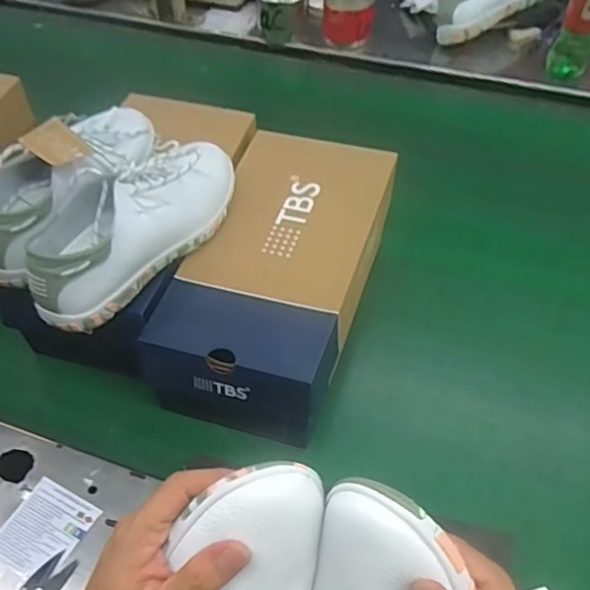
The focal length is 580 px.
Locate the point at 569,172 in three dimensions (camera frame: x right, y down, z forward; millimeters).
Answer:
(384, -154, 902)

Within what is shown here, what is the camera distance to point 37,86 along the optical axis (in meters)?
1.233

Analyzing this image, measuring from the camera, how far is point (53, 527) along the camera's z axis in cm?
50.6

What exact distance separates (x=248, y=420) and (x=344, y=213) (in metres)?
0.240

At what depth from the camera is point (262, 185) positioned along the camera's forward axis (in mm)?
673

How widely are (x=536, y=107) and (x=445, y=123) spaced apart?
0.479 feet

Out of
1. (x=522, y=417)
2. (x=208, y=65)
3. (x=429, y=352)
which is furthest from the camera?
(x=208, y=65)

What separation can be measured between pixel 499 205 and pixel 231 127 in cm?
38.1

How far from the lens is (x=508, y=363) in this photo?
661 millimetres

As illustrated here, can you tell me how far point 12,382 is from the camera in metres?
0.641

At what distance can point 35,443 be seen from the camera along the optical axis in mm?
577

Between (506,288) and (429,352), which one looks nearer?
(429,352)

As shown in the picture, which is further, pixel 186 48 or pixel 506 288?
pixel 186 48

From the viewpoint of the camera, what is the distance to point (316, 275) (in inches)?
23.25

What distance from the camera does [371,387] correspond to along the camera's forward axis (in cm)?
64.7

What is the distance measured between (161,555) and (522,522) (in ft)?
1.297

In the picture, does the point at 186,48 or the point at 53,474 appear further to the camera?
the point at 186,48

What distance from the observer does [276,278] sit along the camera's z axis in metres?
0.592

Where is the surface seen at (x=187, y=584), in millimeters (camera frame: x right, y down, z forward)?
(-52, 141, 256)

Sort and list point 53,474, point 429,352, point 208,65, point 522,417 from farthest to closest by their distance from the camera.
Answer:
point 208,65 → point 429,352 → point 522,417 → point 53,474

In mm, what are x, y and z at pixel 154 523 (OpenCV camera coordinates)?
(-73, 119, 278)

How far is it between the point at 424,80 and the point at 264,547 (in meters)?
0.911

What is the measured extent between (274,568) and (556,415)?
44.3 cm
